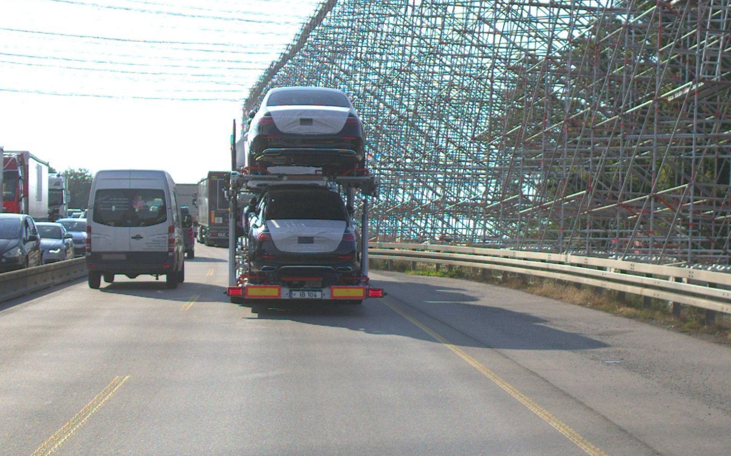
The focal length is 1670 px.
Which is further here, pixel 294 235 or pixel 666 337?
pixel 294 235

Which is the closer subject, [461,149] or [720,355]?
[720,355]

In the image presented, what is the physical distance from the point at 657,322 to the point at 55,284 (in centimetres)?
1380

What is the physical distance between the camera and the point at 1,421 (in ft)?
42.0

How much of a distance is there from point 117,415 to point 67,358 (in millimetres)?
5280

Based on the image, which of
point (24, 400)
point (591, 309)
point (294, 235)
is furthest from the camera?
point (591, 309)

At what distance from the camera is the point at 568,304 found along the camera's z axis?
31.9 meters

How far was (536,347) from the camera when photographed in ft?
70.4

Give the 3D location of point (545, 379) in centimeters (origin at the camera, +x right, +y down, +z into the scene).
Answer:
(184, 154, 1710)

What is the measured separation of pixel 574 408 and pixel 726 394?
2.03 meters

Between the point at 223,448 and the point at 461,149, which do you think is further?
the point at 461,149

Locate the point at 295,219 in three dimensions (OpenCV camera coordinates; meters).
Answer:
(-1.12, -0.13, 26.68)

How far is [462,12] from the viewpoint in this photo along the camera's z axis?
62033 mm

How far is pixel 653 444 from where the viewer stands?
12173 millimetres

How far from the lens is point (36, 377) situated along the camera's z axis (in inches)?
645

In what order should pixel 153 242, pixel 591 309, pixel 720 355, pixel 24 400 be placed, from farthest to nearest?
1. pixel 153 242
2. pixel 591 309
3. pixel 720 355
4. pixel 24 400

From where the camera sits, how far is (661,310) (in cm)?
2778

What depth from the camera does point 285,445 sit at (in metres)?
11.9

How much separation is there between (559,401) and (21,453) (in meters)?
5.66

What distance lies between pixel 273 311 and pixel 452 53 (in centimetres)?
3827

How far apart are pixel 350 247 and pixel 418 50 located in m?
46.9

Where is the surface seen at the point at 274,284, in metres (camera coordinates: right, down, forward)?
(-1.49, 0.92, 27.24)

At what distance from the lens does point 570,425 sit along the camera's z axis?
43.5 feet
